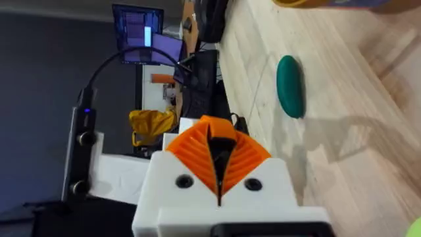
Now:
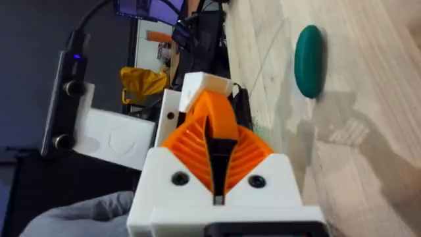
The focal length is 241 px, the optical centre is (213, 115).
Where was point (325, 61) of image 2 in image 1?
[303, 84]
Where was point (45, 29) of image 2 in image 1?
[59, 85]
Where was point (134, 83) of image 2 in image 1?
[143, 124]
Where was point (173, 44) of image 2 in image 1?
[176, 83]
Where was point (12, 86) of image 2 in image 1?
[29, 141]
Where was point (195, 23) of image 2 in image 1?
[193, 63]
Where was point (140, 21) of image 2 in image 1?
[144, 66]
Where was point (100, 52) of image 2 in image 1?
[109, 99]
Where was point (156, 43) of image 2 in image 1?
[161, 84]
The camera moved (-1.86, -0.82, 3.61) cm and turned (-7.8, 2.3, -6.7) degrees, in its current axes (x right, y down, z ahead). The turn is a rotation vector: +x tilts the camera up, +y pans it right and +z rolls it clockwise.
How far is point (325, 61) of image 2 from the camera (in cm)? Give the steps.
In image 1: (303, 84)
Lens distortion: small
Without the rotation = (303, 84) rotated by (7.8, -2.3, 6.7) degrees = (299, 61)
Shift in x = 299 − 325 = -26 px
Pixels from centre = 299 − 213 = 86 px
Depth = (focal length × move right − pixels from centre × move ahead) ÷ shift = (241 × (-1.86) − 86 × 3.61) ÷ (-26) = (-448.26 − 310.46) ÷ (-26) = -758.72 ÷ (-26) = 29.2 cm
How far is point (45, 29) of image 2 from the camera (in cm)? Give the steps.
In image 1: (59, 85)
Lens distortion: small
Without the rotation = (59, 85) rotated by (7.8, -2.3, 6.7) degrees = (47, 30)
Shift in x = 47 − 45 = 2 px, too small to triangulate
Depth by eye ≈ 168.1 cm
